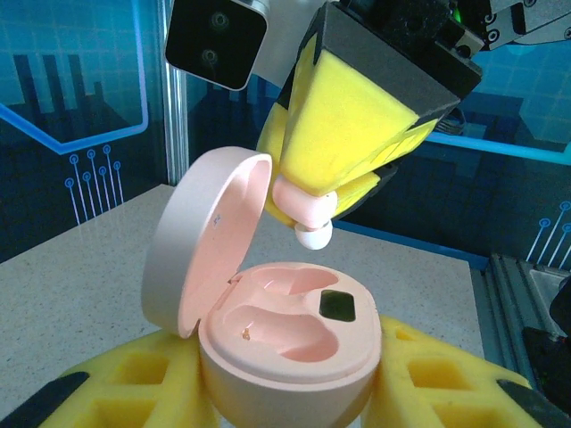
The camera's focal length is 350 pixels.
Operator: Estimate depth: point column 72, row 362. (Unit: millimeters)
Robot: Roughly 390 millimetres from the viewpoint.
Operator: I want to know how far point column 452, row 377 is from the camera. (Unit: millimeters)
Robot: About 65 millimetres.
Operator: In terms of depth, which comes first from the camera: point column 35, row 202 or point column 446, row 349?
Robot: I'd say point column 446, row 349.
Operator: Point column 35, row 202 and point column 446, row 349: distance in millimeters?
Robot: Straight line: 666 millimetres.
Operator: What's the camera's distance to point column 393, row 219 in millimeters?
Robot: It's 728 millimetres away.
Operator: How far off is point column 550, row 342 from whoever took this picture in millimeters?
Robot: It's about 460 millimetres away.
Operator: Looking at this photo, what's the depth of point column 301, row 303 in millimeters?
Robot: I'd say 81 millimetres.
